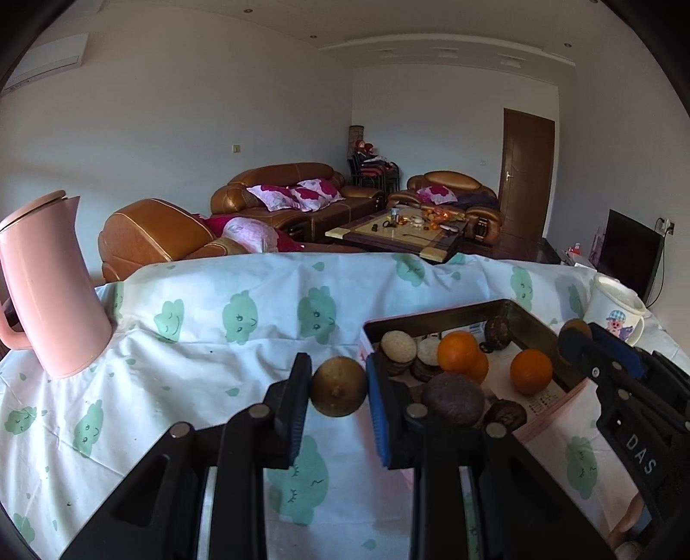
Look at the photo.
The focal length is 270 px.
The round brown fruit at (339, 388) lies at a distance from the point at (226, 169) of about two hundred eighty-seven centimetres.
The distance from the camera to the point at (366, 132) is three hundred ninety-eight centimetres.
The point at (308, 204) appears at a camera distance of two hundred fifty-one centimetres.
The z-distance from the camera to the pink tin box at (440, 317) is twenty-six centimetres.
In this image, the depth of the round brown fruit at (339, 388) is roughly ten centimetres.
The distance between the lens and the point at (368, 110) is three hundred seventy-seven centimetres.
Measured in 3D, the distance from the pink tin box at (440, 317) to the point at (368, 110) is four hundred eighty centimetres.
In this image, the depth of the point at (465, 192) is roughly three hundred twenty-six centimetres.
